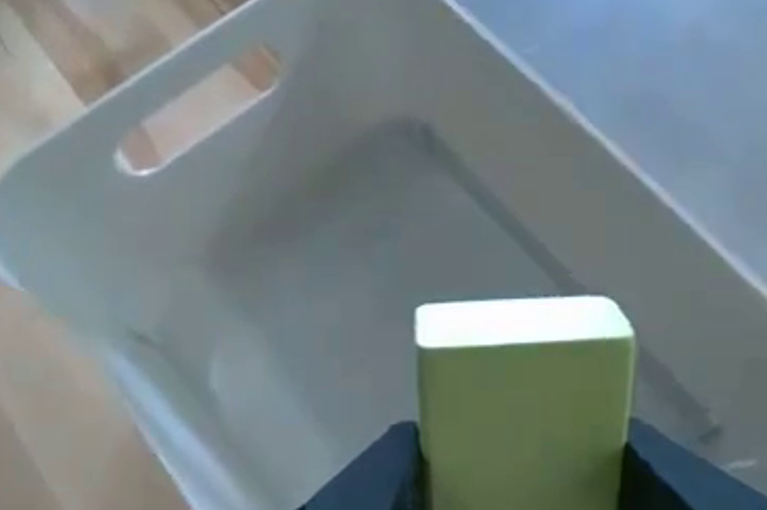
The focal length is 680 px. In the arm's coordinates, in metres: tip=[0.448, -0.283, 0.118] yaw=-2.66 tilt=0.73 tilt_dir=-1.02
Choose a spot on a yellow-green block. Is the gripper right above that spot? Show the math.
Yellow-green block: at (529, 356)
Where the gripper would land: (518, 448)
Offset right in the image ~ 0.001 m
Offset up in the image ~ 0.007 m
Image right, in the arm's axes = (cos(yaw), sin(yaw)) = (cos(-2.66), sin(-2.66)) = (-0.886, -0.463)
Image up, in the arm's axes = (-sin(yaw), cos(yaw)) = (0.463, -0.886)
Move = offset right * image right + offset up * image up = 0.001 * (-0.886, -0.463) + 0.007 * (0.463, -0.886) = (0.002, -0.007) m
New position = tip + move = (0.448, -0.283) + (0.002, -0.007) = (0.450, -0.290) m
Length of the move = sqrt(0.002**2 + (-0.007)**2) = 0.007 m
Lined up (within 0.02 m)? 0.007 < 0.02, so yes
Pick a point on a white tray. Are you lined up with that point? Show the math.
White tray: at (408, 184)
Where the gripper would land: (518, 448)
Offset right in the image ~ -0.036 m
Offset up in the image ~ 0.124 m
Image right, in the arm's axes = (cos(yaw), sin(yaw)) = (cos(-2.66), sin(-2.66)) = (-0.886, -0.463)
Image up, in the arm's axes = (-sin(yaw), cos(yaw)) = (0.463, -0.886)
Move = offset right * image right + offset up * image up = -0.036 * (-0.886, -0.463) + 0.124 * (0.463, -0.886) = (0.089, -0.093) m
New position = tip + move = (0.448, -0.283) + (0.089, -0.093) = (0.537, -0.376) m
Length of the move = sqrt(0.089**2 + (-0.093)**2) = 0.129 m
Lined up (within 0.02 m)? 0.129 >= 0.02, so no
